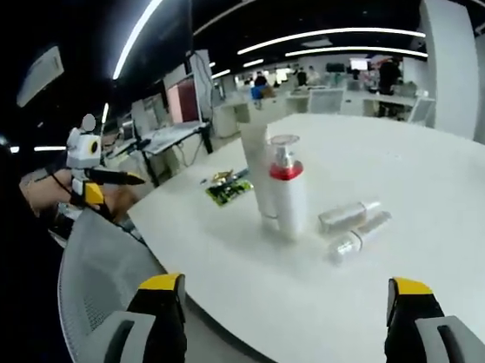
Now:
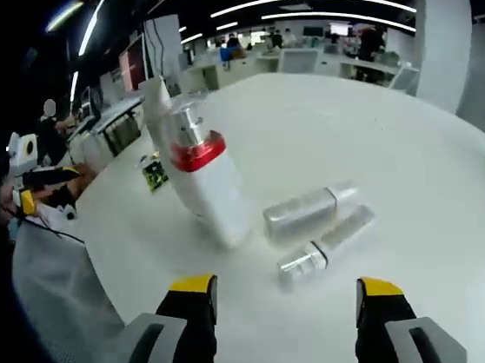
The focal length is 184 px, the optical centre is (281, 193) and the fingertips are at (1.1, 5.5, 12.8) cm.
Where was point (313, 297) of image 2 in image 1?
[350, 271]
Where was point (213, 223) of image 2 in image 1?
[289, 221]
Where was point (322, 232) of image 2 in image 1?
[356, 227]
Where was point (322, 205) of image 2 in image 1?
[356, 212]
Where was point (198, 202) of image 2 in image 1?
[282, 208]
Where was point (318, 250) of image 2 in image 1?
[357, 237]
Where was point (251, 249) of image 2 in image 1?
[308, 240]
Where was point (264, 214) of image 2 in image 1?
[319, 217]
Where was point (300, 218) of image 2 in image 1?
[342, 218]
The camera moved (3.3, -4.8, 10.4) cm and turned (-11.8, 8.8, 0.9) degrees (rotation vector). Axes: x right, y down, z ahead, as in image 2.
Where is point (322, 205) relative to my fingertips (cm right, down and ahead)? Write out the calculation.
In image 1: (356, 212)
Lens distortion: small
Without the rotation = (356, 212) rotated by (11.8, -8.8, -0.9) degrees = (325, 173)
Disparity in y = 173 - 205 = -32 px
Pixels from centre = 173 - 193 = -20 px
Depth = (focal length * move down - pixels from centre * move ahead) / disparity = (184 * (-4.8) - (-20) * 10.4) / (-32) = (-883.2 - (-208)) / (-32) = -675.2 / (-32) = 21.1 cm
Right of the camera = (x - centre x) * depth / focal length = (322 - 281) * 21.1 / 184 = 4.7 cm
Down from the camera = (y - centre y) * depth / focal length = (205 - 193) * 21.1 / 184 = 1.4 cm
From the fingertips = (right, down, depth) - fingertips = (4.7, 1.4, 21.1) - (1.1, 5.5, 12.8) = (3.6, -4.1, 8.3) cm
Between the fingers? no
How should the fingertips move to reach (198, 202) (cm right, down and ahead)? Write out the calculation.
In image 1: (282, 208)
Lens distortion: too large to triangulate
Depth ≈ 13.7 cm
Right of the camera ≈ -6.7 cm
Down from the camera ≈ 0.7 cm
From the fingertips = (right, down, depth) - fingertips = (-6.7, 0.7, 13.7) - (1.1, 5.5, 12.8) = (-7.8, -4.8, 0.9) cm
Between the fingers? no
